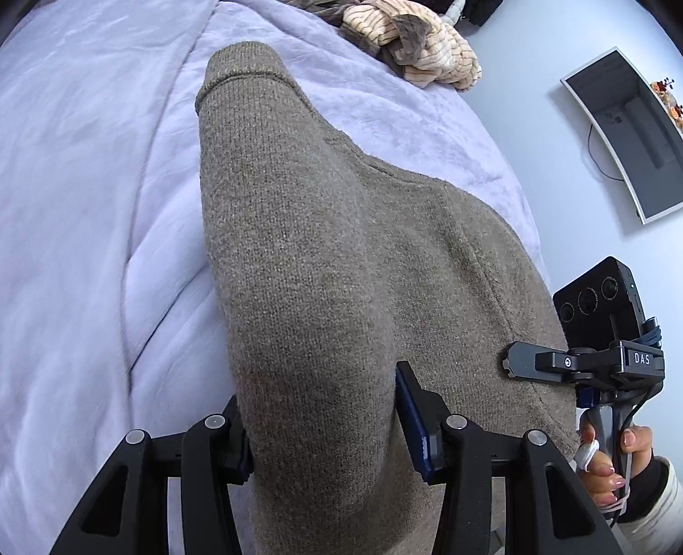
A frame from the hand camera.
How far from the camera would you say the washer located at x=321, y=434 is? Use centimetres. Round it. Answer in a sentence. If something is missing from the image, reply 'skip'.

skip

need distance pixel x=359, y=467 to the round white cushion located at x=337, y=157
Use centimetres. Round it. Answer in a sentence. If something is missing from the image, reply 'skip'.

skip

